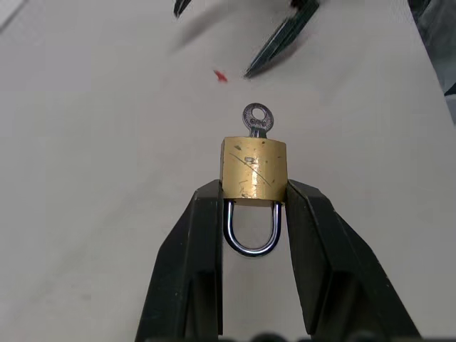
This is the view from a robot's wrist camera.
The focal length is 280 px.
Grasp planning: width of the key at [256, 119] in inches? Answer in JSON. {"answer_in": 0.5}
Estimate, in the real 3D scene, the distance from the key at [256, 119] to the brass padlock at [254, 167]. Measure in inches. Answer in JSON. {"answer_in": 0.8}
